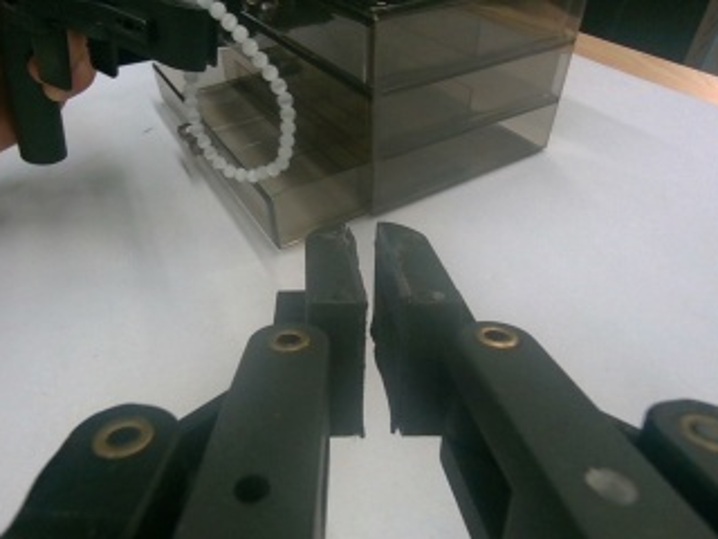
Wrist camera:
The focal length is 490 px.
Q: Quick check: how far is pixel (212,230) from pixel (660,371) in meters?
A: Around 0.217 m.
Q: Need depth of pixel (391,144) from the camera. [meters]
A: Around 0.244 m.
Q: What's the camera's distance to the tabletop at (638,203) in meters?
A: Around 0.276 m.
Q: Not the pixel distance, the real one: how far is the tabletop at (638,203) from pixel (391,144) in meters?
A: Around 0.142 m.
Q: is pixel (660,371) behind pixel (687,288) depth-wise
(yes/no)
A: No.
